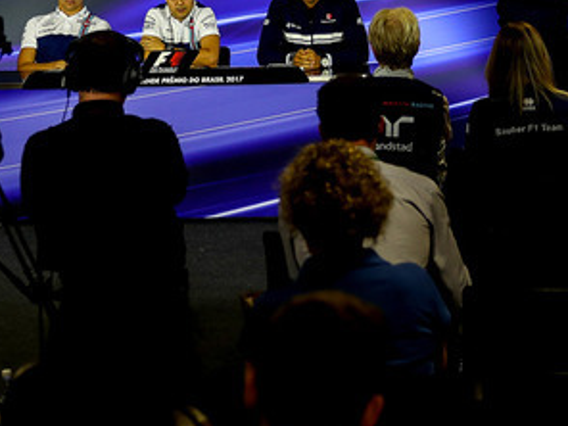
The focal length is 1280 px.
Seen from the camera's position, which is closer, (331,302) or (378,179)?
(331,302)

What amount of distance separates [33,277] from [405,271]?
1.55 meters

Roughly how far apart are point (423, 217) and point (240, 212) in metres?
4.76

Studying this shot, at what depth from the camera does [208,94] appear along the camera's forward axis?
780 centimetres

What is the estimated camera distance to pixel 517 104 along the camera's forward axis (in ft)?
15.6

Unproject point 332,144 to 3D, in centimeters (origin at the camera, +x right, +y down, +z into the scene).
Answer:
(11, -15, 280)

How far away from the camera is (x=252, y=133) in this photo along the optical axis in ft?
25.9

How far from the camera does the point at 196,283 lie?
6.47 meters

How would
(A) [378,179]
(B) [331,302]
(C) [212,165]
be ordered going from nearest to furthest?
(B) [331,302] < (A) [378,179] < (C) [212,165]

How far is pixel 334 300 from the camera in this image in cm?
167

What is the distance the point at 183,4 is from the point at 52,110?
1.08 m

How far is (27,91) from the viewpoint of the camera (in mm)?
7771

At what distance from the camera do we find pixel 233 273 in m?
6.69

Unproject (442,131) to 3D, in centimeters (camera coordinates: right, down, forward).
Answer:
(56, -29, 457)

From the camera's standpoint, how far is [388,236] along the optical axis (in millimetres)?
3433

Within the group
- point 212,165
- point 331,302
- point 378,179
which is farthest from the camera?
point 212,165

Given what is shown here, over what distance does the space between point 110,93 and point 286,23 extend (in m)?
4.70

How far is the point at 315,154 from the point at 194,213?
547cm

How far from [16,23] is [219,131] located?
1917 mm

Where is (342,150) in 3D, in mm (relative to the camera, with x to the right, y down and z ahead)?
(125, -134, 2760)

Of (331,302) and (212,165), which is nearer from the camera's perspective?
(331,302)

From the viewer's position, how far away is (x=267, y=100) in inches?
306

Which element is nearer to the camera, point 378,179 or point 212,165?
point 378,179
